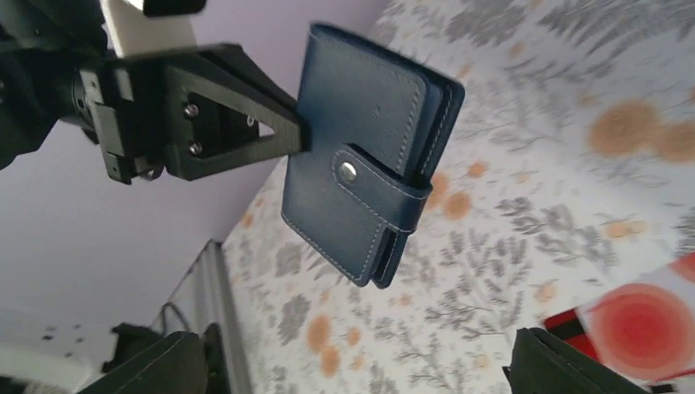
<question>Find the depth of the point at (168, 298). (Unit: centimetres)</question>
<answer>Depth: 83.9 centimetres.</answer>
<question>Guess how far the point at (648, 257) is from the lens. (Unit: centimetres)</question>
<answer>I'd say 25.3 centimetres.</answer>
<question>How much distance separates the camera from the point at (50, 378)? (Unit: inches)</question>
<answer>It's roughly 17.1 inches from the lens.</answer>
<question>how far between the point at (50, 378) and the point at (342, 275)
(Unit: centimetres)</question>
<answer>It's about 31.7 centimetres.</answer>
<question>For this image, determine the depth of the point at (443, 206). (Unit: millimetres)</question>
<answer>Roughly 399 millimetres from the viewpoint.</answer>
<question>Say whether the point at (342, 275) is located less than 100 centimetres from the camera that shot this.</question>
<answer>Yep</answer>
